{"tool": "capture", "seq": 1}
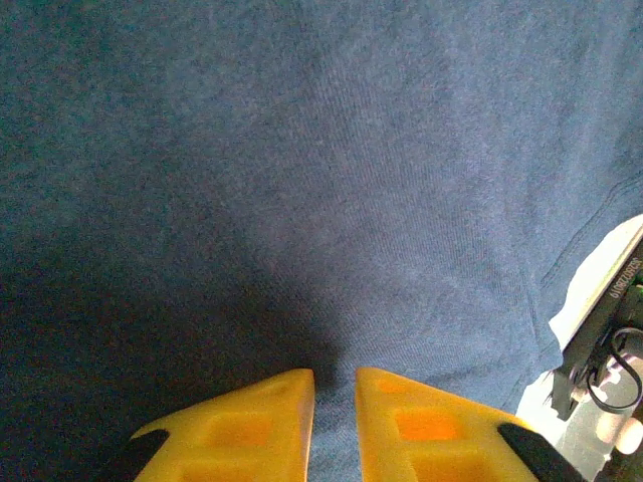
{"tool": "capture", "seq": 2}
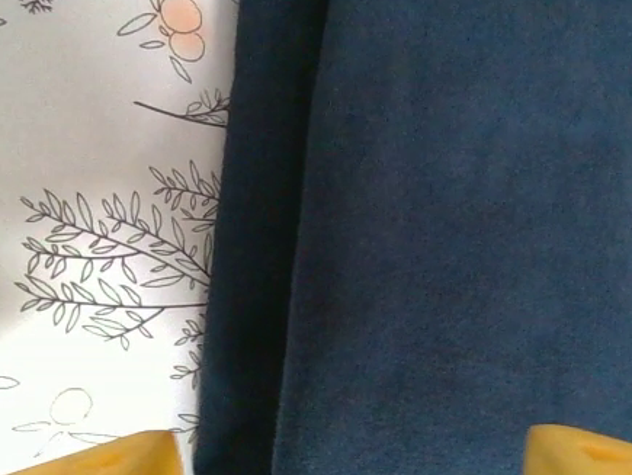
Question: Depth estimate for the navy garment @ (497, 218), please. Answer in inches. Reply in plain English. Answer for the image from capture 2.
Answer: 7.4 inches.

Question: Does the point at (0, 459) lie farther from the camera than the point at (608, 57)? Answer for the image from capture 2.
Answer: no

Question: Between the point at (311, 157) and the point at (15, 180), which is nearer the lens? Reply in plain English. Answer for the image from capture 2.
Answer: The point at (15, 180) is nearer the lens.

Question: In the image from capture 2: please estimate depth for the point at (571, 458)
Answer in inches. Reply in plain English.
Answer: Roughly 2.9 inches from the viewpoint.

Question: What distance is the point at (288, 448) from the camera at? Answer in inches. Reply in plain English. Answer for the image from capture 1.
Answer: It's roughly 2.4 inches from the lens.

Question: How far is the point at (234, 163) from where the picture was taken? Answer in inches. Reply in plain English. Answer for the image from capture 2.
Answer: Its depth is about 5.7 inches.

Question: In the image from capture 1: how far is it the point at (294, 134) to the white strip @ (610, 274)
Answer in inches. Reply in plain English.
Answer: My estimate is 12.0 inches.

